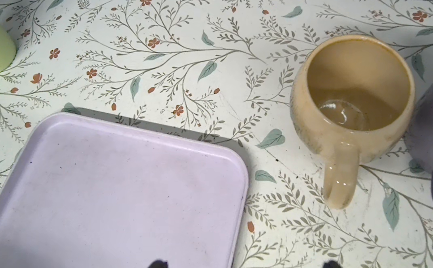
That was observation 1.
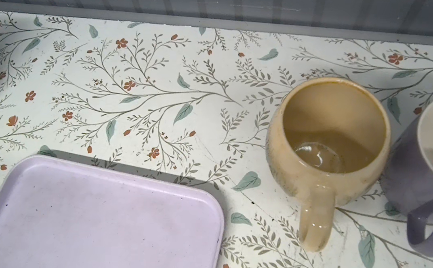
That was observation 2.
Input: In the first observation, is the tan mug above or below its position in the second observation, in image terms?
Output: Above
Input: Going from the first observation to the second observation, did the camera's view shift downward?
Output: No
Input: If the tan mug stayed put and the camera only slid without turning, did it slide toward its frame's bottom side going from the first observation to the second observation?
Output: No
